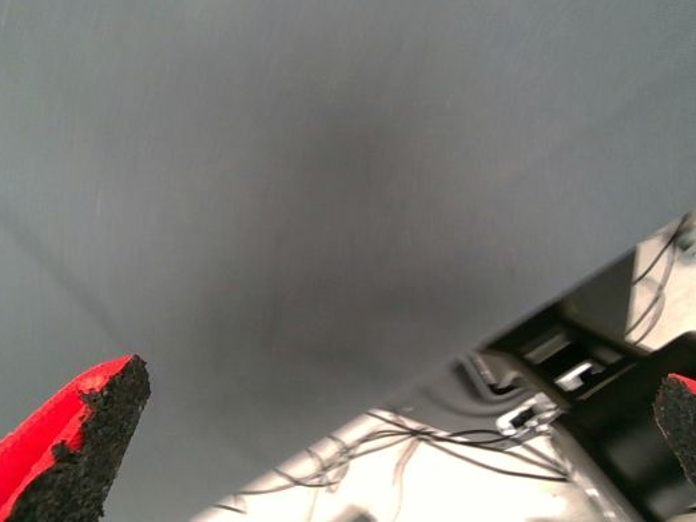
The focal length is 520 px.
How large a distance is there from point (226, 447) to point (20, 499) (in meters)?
0.162

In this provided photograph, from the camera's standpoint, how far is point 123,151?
171 mm

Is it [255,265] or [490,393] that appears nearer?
[255,265]

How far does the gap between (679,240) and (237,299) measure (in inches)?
54.27

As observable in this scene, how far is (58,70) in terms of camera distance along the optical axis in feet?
0.525

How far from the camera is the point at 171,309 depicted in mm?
192

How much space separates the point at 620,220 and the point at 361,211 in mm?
112

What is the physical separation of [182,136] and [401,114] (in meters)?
0.076

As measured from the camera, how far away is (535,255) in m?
0.213

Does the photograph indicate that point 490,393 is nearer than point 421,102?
No

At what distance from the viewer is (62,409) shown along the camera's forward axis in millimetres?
75

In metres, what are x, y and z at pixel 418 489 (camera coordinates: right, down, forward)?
(0.182, 0.586, 1.324)

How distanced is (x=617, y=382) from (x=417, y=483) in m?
0.946

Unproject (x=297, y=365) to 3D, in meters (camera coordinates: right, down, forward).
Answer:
(-0.020, 0.042, 0.210)

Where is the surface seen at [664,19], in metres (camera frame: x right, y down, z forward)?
(0.118, -0.090, 0.189)

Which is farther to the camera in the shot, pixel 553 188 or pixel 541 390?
pixel 541 390

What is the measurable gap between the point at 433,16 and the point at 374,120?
1.56 inches

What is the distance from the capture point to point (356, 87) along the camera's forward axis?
17.8cm

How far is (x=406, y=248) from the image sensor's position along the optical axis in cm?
20.1

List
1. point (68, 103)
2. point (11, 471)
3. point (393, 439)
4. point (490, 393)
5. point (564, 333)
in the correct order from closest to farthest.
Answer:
point (11, 471) → point (68, 103) → point (564, 333) → point (490, 393) → point (393, 439)

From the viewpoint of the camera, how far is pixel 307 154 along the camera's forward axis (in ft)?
0.599

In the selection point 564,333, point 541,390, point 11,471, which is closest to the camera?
point 11,471

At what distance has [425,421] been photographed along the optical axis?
2.989 feet
